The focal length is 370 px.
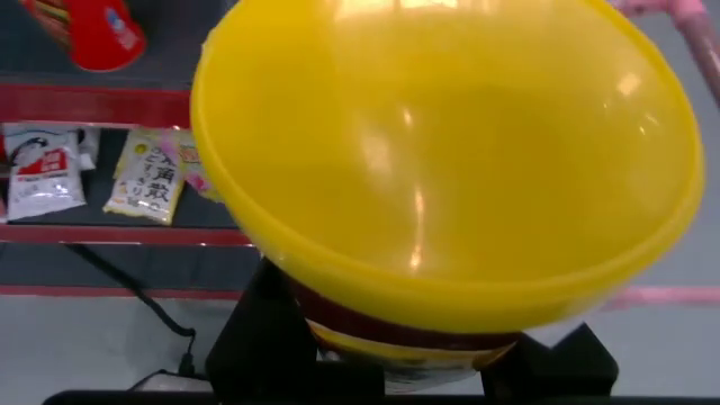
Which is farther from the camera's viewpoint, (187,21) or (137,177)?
(137,177)

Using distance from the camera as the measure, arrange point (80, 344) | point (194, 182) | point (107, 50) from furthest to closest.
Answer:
point (80, 344) → point (194, 182) → point (107, 50)

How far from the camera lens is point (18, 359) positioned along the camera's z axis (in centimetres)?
106.3

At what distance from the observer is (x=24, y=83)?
334mm

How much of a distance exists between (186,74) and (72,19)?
0.087 m

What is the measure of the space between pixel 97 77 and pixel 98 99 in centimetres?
2.0

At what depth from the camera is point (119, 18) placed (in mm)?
306

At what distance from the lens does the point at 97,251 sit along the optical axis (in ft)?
3.562

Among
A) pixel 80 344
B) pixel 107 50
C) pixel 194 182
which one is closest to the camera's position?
pixel 107 50

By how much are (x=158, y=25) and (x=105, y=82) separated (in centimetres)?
7.7

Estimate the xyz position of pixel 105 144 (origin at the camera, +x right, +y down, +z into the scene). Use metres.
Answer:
(-0.530, -0.125, 0.770)

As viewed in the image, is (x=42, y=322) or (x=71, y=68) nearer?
(x=71, y=68)

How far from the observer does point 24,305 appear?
110.5 cm

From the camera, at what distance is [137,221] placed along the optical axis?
2.355ft

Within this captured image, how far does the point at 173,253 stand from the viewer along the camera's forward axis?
1.095 metres

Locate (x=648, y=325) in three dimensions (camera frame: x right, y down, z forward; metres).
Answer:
(0.953, 0.400, 1.223)

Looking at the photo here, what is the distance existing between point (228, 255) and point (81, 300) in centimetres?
47.1

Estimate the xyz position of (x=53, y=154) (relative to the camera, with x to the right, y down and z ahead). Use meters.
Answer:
(-0.587, -0.096, 0.709)

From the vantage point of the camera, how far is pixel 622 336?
1.213 meters

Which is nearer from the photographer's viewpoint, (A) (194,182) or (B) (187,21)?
(B) (187,21)

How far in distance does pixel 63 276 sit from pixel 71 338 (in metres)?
0.186

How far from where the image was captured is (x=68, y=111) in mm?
349

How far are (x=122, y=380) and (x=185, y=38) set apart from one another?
1092 mm
